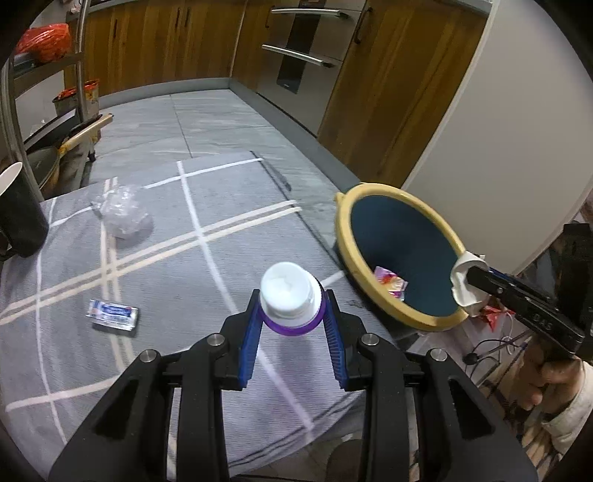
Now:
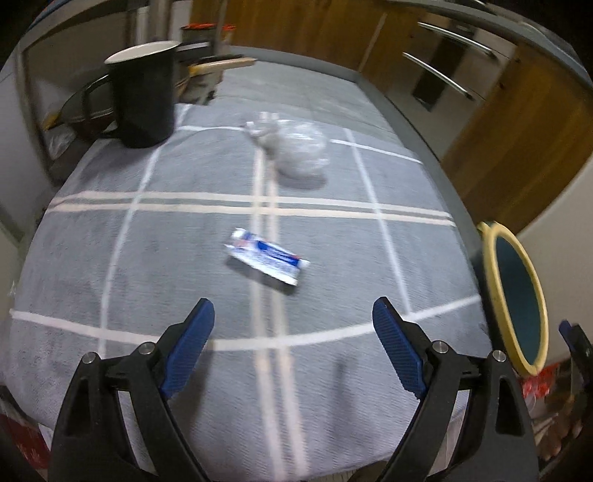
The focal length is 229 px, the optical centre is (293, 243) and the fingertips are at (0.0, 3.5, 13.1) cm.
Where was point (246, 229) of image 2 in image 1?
[97, 298]
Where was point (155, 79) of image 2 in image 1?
[17, 197]
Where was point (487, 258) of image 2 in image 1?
[338, 230]
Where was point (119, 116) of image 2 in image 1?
[9, 238]
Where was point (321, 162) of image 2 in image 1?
[138, 218]
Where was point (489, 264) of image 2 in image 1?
[339, 237]
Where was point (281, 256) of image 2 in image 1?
[118, 311]
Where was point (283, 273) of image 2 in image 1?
[122, 323]
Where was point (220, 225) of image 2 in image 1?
[84, 300]
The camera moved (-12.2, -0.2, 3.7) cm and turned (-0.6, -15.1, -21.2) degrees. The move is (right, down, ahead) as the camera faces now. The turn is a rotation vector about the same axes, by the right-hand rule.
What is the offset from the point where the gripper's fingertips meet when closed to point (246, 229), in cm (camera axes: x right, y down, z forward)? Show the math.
Match in image 1: (97, 298)
Lens distortion: too large to triangulate
Depth by eye ≈ 18.4 cm
Right of the camera = (x − centre x) × depth / focal length = (246 − 293) × 18.4 / 229 = -3.8 cm
Down from the camera = (y − centre y) × depth / focal length = (229 − 243) × 18.4 / 229 = -1.1 cm
Offset = (right, down, depth) − fingertips = (-3.8, -1.1, 18.4) − (0.0, 3.5, 13.1) = (-3.8, -4.6, 5.3) cm
Between the fingers? no
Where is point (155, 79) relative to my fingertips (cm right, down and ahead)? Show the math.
Match in image 1: (17, 197)
Lens distortion: too large to triangulate
Depth by eye ≈ 14.7 cm
Right of the camera ≈ -13.3 cm
Down from the camera ≈ -15.8 cm
Offset = (right, down, depth) − fingertips = (-13.3, -15.8, 14.7) − (0.0, 3.5, 13.1) = (-13.3, -19.3, 1.6) cm
Between the fingers? no
